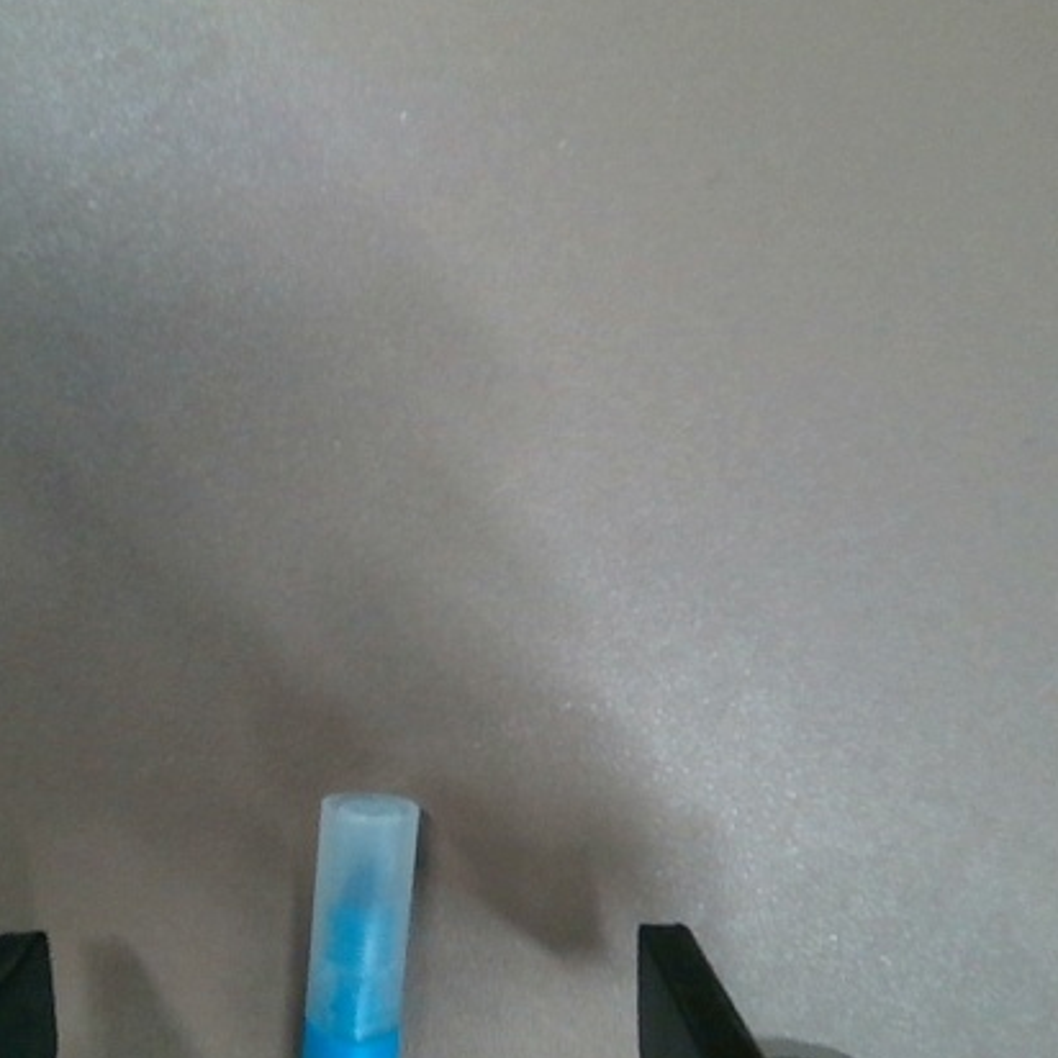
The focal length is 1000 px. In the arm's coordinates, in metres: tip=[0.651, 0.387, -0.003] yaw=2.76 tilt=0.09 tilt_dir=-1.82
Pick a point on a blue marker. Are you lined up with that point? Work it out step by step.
Blue marker: pixel (358, 995)
Where the gripper would land: (346, 945)
Offset right in the picture ≈ 0.002 m
Offset up in the picture ≈ -0.003 m
Picture right, in the arm's axes = (cos(yaw), sin(yaw)) = (cos(2.76), sin(2.76)) = (-0.928, 0.372)
Picture up, in the arm's axes = (-sin(yaw), cos(yaw)) = (-0.372, -0.928)
Move = offset right × picture right + offset up × picture up = 0.002 × (-0.928, 0.372) + (-0.003) × (-0.372, -0.928) = (-0.001, 0.004) m
New position = tip + move = (0.651, 0.387) + (-0.001, 0.004) = (0.650, 0.391) m
Length of the move = √((-0.001)² + 0.004²) = 0.004 m
Lined up (within 0.02 m)? 0.004 < 0.02, so yes
